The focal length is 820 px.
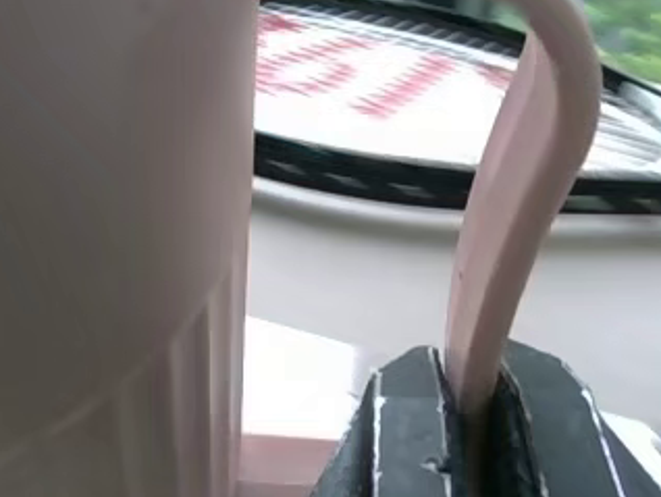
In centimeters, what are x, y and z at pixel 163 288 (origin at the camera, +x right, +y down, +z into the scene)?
(-1.5, 0.4, 7.6)

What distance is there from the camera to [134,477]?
83 millimetres

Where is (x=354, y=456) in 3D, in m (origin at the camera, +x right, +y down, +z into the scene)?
(0.002, 0.019, 0.072)

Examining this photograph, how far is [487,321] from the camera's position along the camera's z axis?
0.077 meters

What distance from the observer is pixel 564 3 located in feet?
0.202

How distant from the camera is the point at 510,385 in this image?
0.078 meters

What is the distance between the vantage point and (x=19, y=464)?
0.241 ft

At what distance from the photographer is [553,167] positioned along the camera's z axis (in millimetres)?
68

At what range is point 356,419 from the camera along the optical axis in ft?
0.255

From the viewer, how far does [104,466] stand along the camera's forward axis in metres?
0.080

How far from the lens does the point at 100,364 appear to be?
0.074m

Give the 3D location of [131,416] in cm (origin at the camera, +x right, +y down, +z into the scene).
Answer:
(-1.9, 1.6, 7.9)
